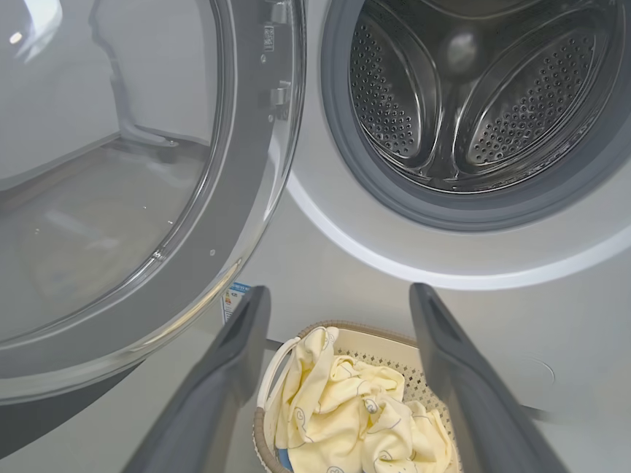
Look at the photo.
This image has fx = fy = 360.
- How much distance separates the camera from pixel 540,293?
- Approx. 378 mm
- Depth of pixel 394,435 from the viewer?
- Approx. 351 mm
- Which is further off, pixel 470,214 or pixel 89,440?
- Pixel 89,440
- Could you work out the distance between pixel 540,293 and pixel 489,227?
- Approx. 99 mm
- Which one is more in the foreground, pixel 489,227 or pixel 368,285?
- Pixel 489,227
- How far away from the viewer does pixel 337,208 sit?
- Approx. 387 mm
- how far apart pixel 394,435 and pixel 368,285
- Approx. 156 mm
